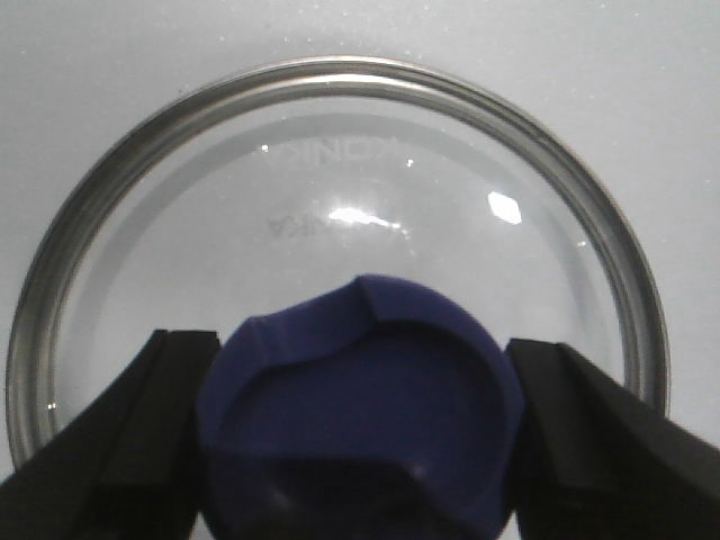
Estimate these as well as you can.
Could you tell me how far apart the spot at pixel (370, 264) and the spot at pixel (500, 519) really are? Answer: 9.2 centimetres.
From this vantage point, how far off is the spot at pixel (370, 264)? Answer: 16.7 centimetres.
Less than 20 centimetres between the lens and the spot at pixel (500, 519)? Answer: Yes.
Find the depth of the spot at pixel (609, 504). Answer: 7.8 centimetres.
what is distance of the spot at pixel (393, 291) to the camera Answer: 8.6 centimetres.
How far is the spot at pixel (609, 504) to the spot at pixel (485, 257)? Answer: 9.6 centimetres.
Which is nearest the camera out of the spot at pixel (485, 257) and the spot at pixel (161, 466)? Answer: The spot at pixel (161, 466).
